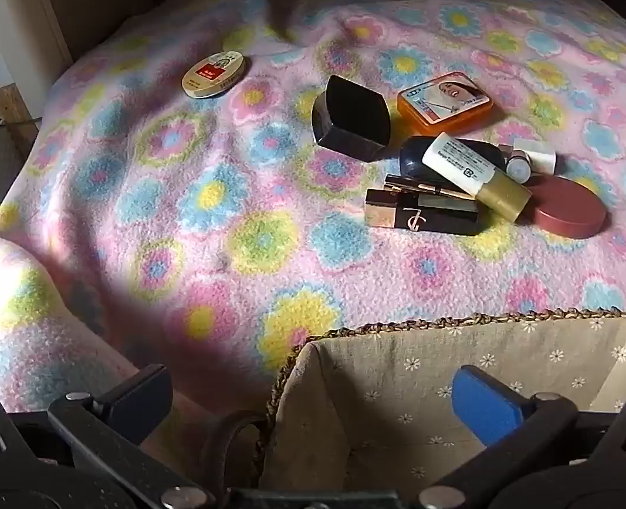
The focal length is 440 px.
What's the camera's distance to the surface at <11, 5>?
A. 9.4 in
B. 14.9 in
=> B
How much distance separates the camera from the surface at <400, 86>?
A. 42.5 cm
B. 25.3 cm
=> A
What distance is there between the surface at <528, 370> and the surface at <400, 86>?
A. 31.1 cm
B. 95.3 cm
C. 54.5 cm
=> A
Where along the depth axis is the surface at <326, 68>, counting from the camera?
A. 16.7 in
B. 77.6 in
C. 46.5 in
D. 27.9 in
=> A
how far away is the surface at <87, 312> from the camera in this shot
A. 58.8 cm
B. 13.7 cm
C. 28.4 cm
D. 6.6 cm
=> C
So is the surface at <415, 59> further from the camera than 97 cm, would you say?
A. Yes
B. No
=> B
